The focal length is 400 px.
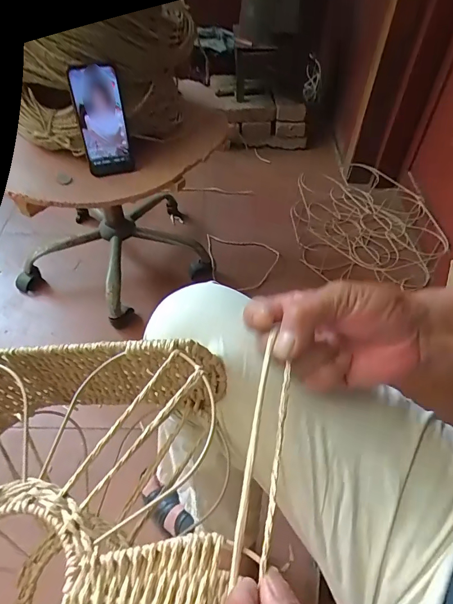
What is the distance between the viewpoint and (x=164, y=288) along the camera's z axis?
104.7cm

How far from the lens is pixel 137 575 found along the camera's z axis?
23.5 centimetres

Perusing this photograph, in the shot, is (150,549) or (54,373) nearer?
(150,549)

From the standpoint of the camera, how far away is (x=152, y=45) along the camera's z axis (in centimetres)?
65.5

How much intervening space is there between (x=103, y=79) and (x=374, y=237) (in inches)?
32.74

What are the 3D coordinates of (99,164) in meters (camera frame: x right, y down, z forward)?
(-0.208, -0.225, 0.647)

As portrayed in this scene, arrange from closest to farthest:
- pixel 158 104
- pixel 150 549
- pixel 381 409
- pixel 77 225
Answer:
1. pixel 150 549
2. pixel 381 409
3. pixel 158 104
4. pixel 77 225

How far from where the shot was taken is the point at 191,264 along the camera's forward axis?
1.039 m

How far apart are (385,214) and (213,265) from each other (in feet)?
1.615

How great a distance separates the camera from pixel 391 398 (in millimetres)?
368

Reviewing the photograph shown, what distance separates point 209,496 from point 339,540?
172 millimetres

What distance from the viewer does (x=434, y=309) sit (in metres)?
0.294

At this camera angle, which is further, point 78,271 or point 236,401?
point 78,271

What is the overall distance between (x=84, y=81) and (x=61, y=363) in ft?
1.435

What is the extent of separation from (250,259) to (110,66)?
628 millimetres

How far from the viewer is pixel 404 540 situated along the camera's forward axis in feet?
1.041

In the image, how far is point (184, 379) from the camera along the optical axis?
36.1 centimetres

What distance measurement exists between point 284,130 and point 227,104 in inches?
8.65

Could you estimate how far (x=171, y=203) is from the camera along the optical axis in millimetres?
1173

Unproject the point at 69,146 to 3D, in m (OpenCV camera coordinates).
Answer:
(-0.258, -0.255, 0.648)

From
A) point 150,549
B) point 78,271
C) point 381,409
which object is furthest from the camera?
point 78,271

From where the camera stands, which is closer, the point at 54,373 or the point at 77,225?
the point at 54,373

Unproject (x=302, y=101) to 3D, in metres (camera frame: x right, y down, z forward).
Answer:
(0.238, -0.632, 1.246)
